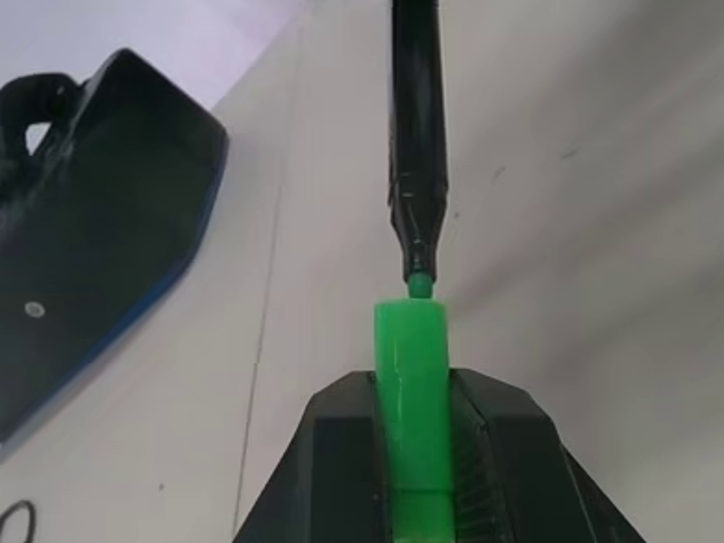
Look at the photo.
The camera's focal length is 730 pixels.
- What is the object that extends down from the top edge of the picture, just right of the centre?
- It is a black marker with its green tip pointing downwards.
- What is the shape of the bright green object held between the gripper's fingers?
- It is elongated and straight-sided, with a nearly flat upper end.
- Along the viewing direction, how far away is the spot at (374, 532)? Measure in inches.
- It's roughly 2.5 inches from the lens.
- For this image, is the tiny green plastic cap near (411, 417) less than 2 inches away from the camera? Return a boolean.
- False
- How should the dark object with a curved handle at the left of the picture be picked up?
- It should be grasped securely by its curved handle and lifted steadily.
